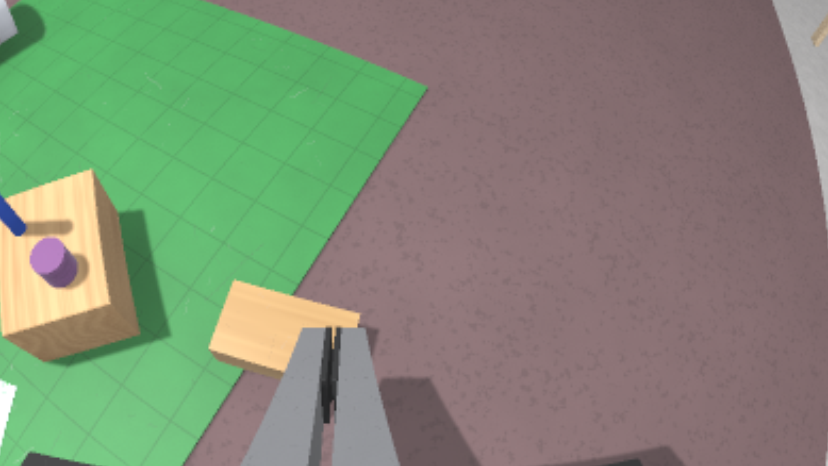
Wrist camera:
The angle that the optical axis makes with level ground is 59°.
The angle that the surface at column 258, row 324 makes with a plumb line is 90°.
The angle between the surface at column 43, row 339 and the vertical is 0°.
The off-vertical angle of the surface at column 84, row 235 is 90°.
